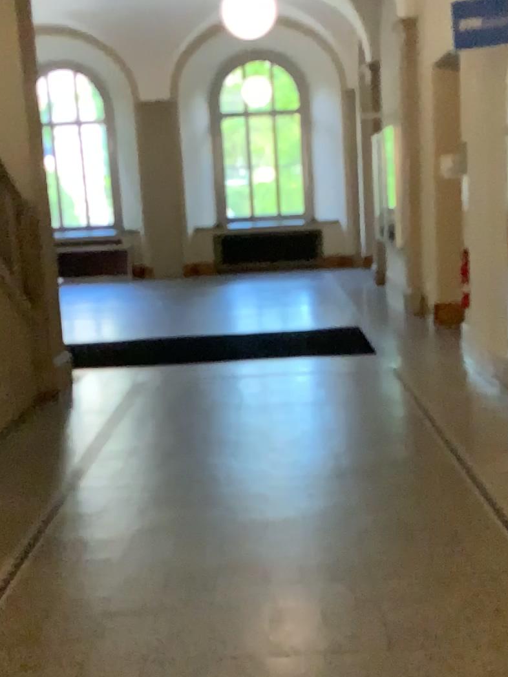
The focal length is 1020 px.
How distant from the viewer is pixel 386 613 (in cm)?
349

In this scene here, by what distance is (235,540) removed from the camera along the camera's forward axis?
4.31 m

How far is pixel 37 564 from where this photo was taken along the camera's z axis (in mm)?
4193

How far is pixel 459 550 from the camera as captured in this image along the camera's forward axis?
4.02 m

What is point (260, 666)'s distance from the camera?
10.4 feet

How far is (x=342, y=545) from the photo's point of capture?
417 cm

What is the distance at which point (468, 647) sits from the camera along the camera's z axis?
320cm

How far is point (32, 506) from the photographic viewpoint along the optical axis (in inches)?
197
